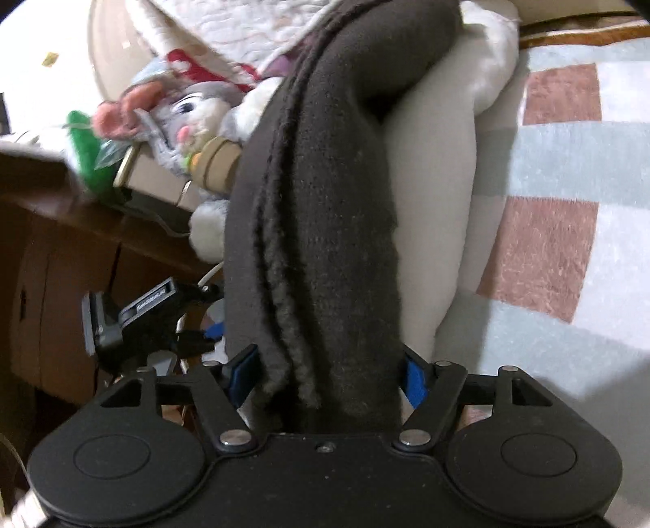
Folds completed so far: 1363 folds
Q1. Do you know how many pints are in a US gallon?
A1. Eight pints.

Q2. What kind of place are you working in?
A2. It looks like a bedroom or similar home space, with soft bedding next to brown wooden furniture.

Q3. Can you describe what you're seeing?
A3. I see my black gripper at a bundle of dark grey fabric, with a puffy white item and a checked cloth beside it, and soft toys near some brown wooden furniture.

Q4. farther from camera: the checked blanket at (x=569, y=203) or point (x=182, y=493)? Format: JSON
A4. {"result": "checked blanket at (x=569, y=203)"}

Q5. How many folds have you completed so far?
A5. I've completed 1363 folds so far.

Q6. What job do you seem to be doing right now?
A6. I seem to be handling a dark grey piece of fabric, perhaps to fold it or move it.

